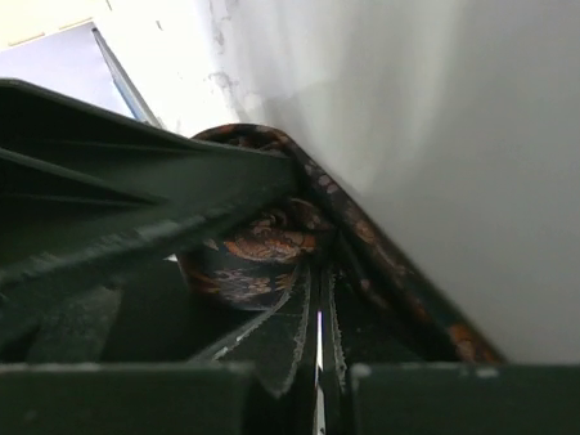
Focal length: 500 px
<question>From the wrist camera view, how far is the fabric @ (244, 270) from the fingertips? Measure in centimetres.</question>
<answer>2.4 cm.</answer>
